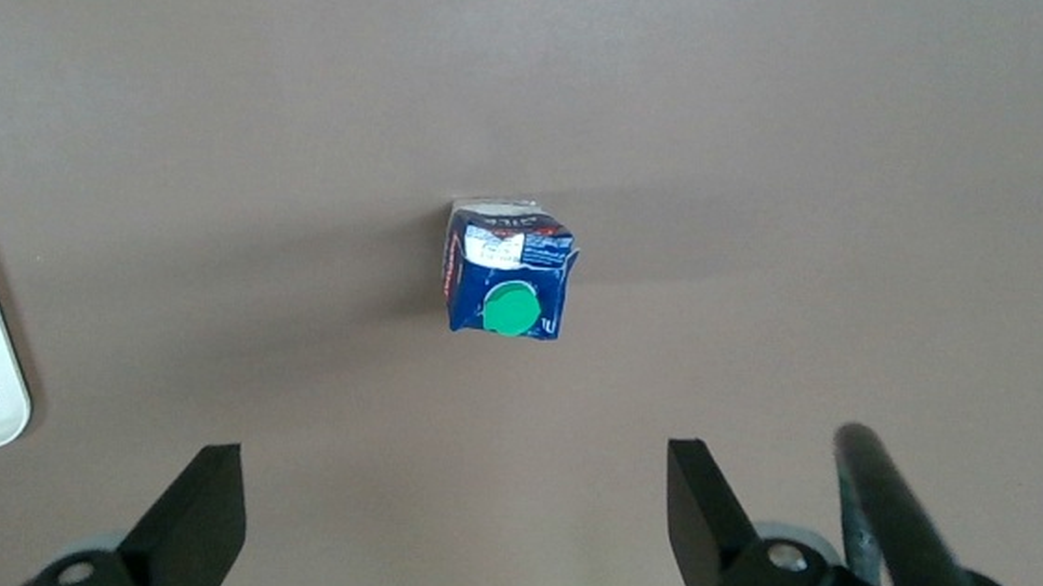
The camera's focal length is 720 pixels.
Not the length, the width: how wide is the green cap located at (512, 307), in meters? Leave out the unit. 0.033
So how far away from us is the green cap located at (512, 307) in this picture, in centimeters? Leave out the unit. 42.2
